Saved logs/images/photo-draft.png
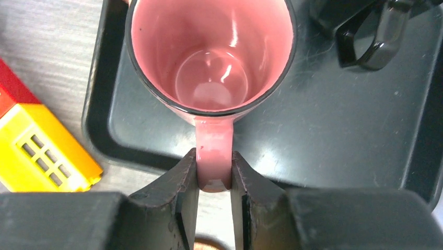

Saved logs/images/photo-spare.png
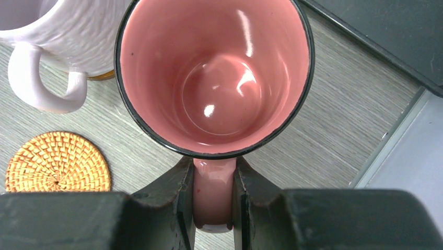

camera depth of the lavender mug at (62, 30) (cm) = 14.3
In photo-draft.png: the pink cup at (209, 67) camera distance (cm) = 14.8
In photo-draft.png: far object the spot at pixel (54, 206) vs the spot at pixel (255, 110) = spot at pixel (255, 110)
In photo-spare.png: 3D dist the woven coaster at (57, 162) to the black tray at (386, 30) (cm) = 35.8
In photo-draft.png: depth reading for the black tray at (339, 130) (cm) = 22.8
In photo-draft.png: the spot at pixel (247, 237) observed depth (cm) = 6.1
